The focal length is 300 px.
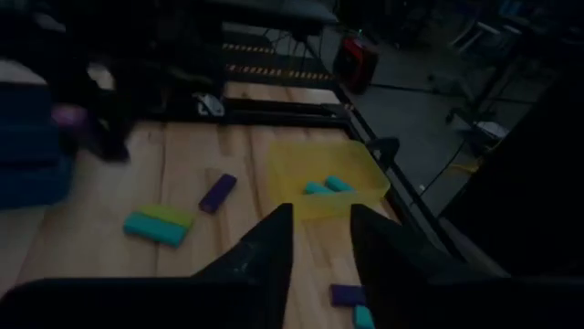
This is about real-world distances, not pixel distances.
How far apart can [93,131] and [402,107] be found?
9.565ft

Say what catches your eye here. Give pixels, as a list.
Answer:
- yellow tray [290, 169]

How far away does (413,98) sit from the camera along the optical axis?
10.011 ft

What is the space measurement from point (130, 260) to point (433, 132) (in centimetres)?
267.7

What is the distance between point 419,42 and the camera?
4.27 metres

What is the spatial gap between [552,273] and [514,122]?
2021 millimetres

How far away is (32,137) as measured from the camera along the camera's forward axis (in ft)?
1.47

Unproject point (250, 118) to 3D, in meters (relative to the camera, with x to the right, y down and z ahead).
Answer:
(-0.092, -0.101, 0.623)

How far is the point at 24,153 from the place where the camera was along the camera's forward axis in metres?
0.42

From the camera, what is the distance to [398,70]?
3.57 meters

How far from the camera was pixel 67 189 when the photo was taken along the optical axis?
396 millimetres

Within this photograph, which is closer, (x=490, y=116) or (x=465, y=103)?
(x=490, y=116)

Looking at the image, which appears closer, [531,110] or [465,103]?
[531,110]

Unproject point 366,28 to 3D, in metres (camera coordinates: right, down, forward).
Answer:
(0.978, -1.876, 4.023)

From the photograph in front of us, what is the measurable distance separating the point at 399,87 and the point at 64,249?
332.1cm

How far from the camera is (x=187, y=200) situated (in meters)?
0.45

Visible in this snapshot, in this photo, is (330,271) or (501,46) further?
(501,46)

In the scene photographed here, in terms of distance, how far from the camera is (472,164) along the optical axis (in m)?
2.30
